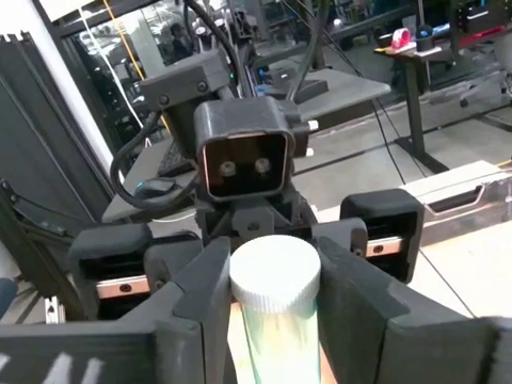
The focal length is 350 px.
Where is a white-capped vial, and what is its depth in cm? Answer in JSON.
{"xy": [274, 261], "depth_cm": 9.4}
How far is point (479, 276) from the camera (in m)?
0.436
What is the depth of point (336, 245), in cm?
9.7
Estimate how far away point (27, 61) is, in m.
2.750
